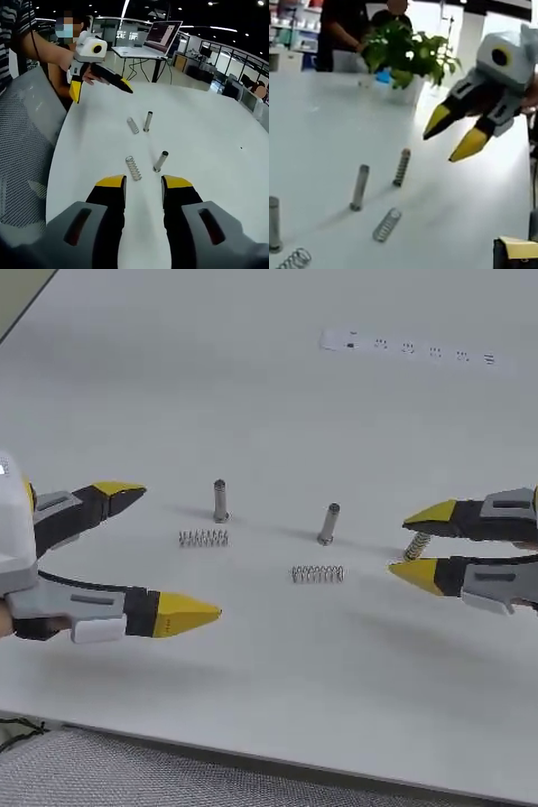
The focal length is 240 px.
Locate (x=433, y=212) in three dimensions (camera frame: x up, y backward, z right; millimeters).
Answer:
(-105, -318, 44)

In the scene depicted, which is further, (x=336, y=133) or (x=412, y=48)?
(x=412, y=48)

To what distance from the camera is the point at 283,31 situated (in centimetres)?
359.0

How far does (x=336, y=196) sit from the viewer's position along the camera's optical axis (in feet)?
0.96

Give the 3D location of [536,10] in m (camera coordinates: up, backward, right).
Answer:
(1.984, -3.220, 2.339)

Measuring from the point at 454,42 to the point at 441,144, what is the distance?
13.873ft

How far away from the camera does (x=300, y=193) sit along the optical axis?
27.6 centimetres

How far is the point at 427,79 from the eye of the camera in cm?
88.4

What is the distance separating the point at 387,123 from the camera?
664 millimetres

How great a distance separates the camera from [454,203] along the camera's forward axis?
0.35m

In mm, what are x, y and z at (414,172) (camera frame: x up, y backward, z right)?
(-65, -420, 21)

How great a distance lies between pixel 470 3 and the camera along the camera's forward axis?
4.04 meters

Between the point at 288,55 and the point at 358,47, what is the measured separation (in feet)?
6.31

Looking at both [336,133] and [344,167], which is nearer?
[344,167]

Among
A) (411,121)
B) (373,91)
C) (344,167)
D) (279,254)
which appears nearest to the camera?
(279,254)

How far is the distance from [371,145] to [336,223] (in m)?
0.25

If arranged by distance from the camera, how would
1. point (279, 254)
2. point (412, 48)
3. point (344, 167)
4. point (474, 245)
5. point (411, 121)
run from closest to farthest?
point (279, 254), point (474, 245), point (344, 167), point (411, 121), point (412, 48)

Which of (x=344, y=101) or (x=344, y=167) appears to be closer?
(x=344, y=167)

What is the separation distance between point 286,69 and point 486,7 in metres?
3.65

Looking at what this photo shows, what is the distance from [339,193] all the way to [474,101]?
0.21 metres

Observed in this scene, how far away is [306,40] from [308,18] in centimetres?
51.8

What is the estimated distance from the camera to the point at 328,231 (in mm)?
230

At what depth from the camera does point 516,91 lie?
288 mm
